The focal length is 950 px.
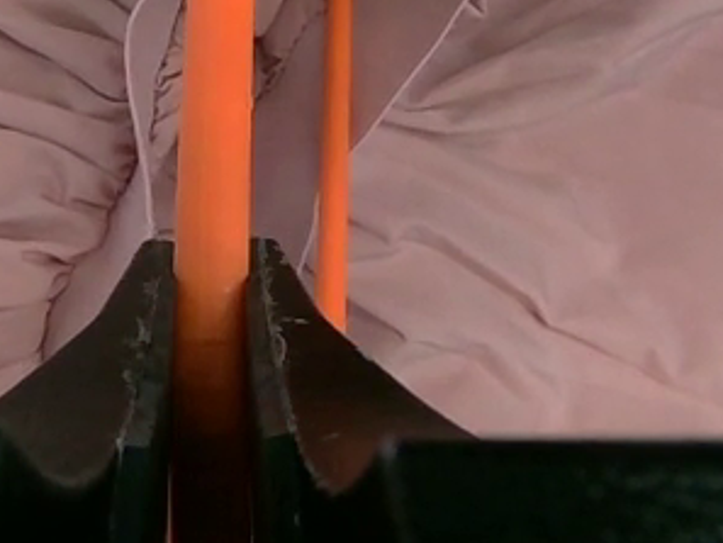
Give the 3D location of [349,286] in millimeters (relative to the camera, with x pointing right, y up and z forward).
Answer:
(-4, -3, 265)

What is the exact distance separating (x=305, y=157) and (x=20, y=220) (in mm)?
78

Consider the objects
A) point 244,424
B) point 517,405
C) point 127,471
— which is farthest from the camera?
point 517,405

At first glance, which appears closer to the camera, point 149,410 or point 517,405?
point 149,410

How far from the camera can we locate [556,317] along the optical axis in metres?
0.296

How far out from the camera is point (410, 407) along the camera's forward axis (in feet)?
0.292

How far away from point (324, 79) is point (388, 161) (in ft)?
0.121

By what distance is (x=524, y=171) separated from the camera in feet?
0.969

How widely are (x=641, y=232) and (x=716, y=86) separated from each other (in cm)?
5.3

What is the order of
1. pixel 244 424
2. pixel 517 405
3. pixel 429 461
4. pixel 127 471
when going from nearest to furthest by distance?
pixel 429 461, pixel 127 471, pixel 244 424, pixel 517 405

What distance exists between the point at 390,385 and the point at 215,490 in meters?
0.028

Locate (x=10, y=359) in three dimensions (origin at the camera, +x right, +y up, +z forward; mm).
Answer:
(-89, -22, 233)

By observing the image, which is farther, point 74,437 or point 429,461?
point 74,437

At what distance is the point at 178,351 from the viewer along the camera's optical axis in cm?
11.4

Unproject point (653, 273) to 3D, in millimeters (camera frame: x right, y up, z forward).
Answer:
(90, 1, 312)

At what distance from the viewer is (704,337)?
1.035 ft

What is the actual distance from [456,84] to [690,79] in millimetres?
79

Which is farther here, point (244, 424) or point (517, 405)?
point (517, 405)

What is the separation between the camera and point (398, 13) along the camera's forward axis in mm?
252

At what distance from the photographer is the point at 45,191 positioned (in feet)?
0.783

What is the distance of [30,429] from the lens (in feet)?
0.253

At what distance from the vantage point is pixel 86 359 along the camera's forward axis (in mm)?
95

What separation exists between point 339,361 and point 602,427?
21.9 centimetres
